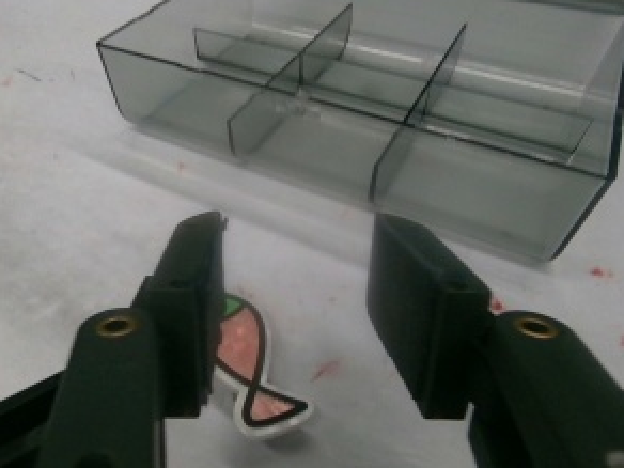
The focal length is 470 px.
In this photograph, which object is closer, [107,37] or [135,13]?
[107,37]

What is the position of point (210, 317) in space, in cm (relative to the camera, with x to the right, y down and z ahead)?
(-1.8, 1.4, 7.9)

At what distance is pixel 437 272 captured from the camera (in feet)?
0.252

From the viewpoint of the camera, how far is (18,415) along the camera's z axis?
0.060 m

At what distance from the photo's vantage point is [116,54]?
0.570 ft

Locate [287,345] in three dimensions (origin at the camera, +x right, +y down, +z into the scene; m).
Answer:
(-0.008, 0.034, 0.142)

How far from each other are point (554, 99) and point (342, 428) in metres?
0.186

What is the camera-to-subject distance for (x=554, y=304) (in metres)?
0.157

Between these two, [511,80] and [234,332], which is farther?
[511,80]

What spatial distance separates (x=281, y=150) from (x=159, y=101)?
2.12 inches

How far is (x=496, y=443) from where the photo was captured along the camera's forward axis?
2.61 inches

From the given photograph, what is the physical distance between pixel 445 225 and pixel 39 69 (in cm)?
23.5

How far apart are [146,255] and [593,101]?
0.184m

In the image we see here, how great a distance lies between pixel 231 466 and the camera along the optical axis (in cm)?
11.8

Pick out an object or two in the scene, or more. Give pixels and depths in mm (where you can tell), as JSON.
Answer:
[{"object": "smoky clear-plastic compartment box", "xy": [407, 184]}, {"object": "pink fish-shaped sticker", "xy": [257, 370], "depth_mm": 132}]

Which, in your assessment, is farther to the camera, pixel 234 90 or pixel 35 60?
pixel 35 60

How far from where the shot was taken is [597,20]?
21.2 cm

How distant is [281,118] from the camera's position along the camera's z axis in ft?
0.559
